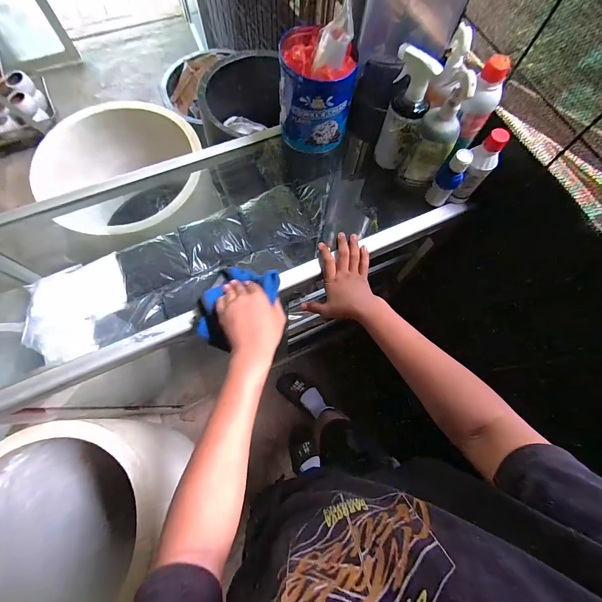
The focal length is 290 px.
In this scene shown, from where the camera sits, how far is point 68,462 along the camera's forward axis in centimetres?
78.0

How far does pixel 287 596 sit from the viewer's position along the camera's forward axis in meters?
0.226

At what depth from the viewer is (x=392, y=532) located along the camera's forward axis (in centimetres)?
26.8

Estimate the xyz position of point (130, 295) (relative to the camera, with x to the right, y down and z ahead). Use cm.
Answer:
(-43.4, -1.4, 74.1)

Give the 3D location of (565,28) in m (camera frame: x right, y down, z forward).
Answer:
(0.358, -0.370, 0.398)

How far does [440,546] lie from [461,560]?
19 mm

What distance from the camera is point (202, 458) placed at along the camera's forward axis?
1.191ft

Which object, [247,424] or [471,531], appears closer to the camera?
[471,531]

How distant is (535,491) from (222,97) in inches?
50.93

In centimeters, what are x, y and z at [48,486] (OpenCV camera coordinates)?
(-63.9, 46.8, 74.1)

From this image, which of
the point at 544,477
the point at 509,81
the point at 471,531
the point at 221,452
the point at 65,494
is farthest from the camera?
the point at 65,494

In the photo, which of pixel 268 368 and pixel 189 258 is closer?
pixel 268 368

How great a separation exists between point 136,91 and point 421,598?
2.916 m

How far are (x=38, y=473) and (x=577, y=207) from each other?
4.105ft

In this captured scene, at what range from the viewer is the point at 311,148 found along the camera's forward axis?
650 mm

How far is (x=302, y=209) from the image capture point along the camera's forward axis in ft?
2.701

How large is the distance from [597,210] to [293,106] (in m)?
0.534

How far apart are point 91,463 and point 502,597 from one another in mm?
1074

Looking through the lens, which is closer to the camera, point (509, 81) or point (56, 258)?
point (509, 81)

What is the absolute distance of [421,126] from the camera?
1.685 feet

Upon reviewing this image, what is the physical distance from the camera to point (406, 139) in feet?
1.824

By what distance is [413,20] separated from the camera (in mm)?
577

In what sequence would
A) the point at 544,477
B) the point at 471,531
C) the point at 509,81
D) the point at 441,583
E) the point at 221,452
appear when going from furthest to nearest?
the point at 509,81, the point at 221,452, the point at 544,477, the point at 471,531, the point at 441,583
